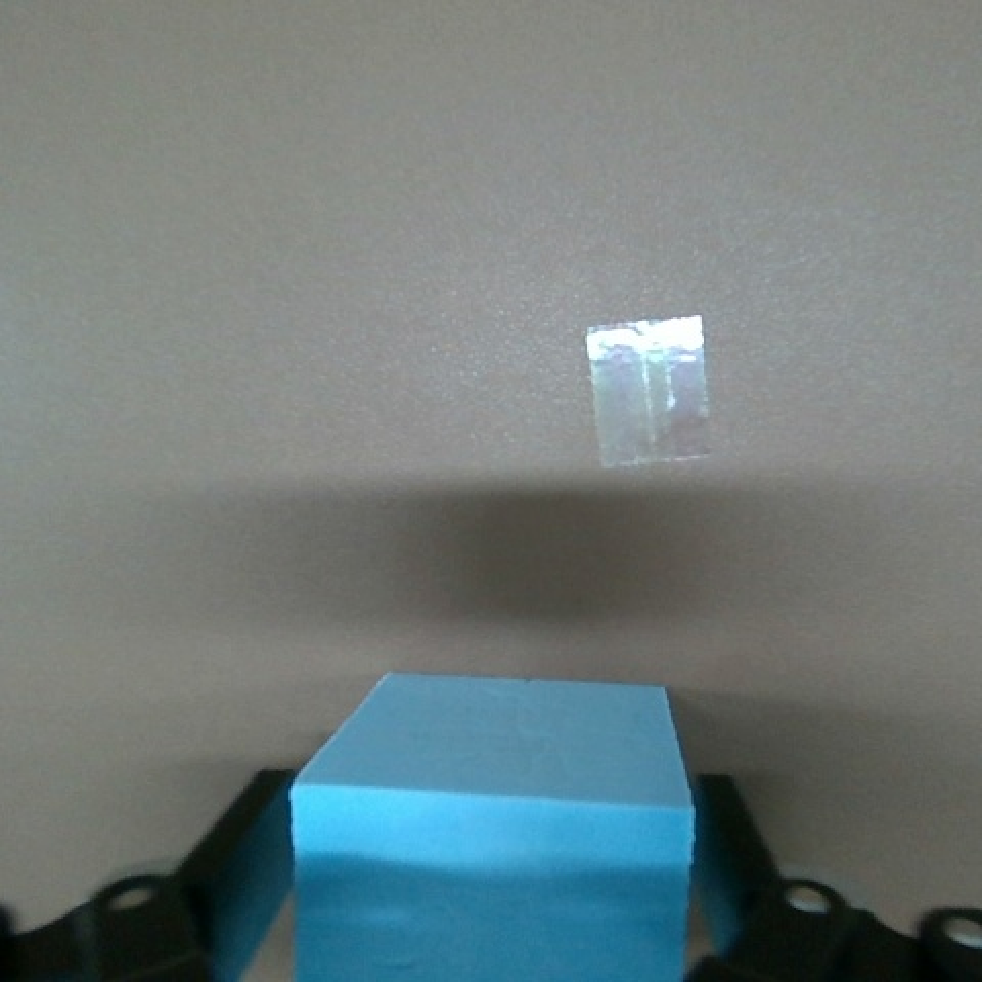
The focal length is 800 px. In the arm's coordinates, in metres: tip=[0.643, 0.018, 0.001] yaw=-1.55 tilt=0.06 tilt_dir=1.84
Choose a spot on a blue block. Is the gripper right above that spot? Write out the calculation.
Blue block: at (496, 827)
Spot straight below the gripper: (496, 799)
Gap right in the image ≈ 0.005 m
Gap up in the image ≈ 0.017 m, after correcting for the viewing angle (in raw pixels, the point is below the landing spot)
Image right, in the arm's axes = (cos(yaw), sin(yaw)) = (cos(-1.55), sin(-1.55)) = (0.021, -1.000)
Image up, in the arm's axes = (-sin(yaw), cos(yaw)) = (1.000, 0.021)
Move = gap right × image right + gap up × image up = 0.005 × (0.021, -1.000) + 0.017 × (1.000, 0.021) = (0.017, -0.005) m
Goal = tip + move = (0.643, 0.018) + (0.017, -0.005) = (0.660, 0.013) m
Distance to move = √(0.017² + (-0.005)²) = 0.018 m
Lined up (within 0.02 m)? 0.018 < 0.02, so yes
